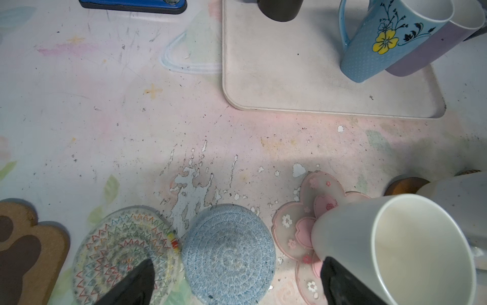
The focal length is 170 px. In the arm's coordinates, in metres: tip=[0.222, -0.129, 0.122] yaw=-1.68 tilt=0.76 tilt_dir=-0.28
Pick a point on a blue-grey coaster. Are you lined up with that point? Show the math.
Blue-grey coaster: at (227, 253)
Spot straight below the gripper: (221, 240)
Error right in the image ≈ 0.008 m
Error up in the image ≈ -0.013 m
Image right, in the arm's axes = (cos(yaw), sin(yaw)) = (cos(-1.68), sin(-1.68)) = (-0.109, -0.994)
Image up, in the arm's axes = (-sin(yaw), cos(yaw)) = (0.994, -0.109)
Move = error right × image right + error up × image up = 0.008 × (-0.109, -0.994) + (-0.013) × (0.994, -0.109) = (-0.014, -0.007) m
Target = tip + move = (0.222, -0.129) + (-0.014, -0.007) = (0.208, -0.136) m
Length of the move = √((-0.014)² + (-0.007)²) = 0.016 m
Lined up (within 0.02 m)? 0.016 < 0.02, so yes
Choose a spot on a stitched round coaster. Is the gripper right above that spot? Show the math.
Stitched round coaster: at (123, 251)
Spot straight below the gripper: (221, 240)
Error right in the image ≈ -0.104 m
Error up in the image ≈ -0.007 m
Image right, in the arm's axes = (cos(yaw), sin(yaw)) = (cos(-1.68), sin(-1.68)) = (-0.109, -0.994)
Image up, in the arm's axes = (-sin(yaw), cos(yaw)) = (0.994, -0.109)
Move = error right × image right + error up × image up = -0.104 × (-0.109, -0.994) + (-0.007) × (0.994, -0.109) = (0.004, 0.104) m
Target = tip + move = (0.222, -0.129) + (0.004, 0.104) = (0.226, -0.025) m
Length of the move = √(0.004² + 0.104²) = 0.104 m
Lined up (within 0.02 m)? 0.104 ≥ 0.02, so no
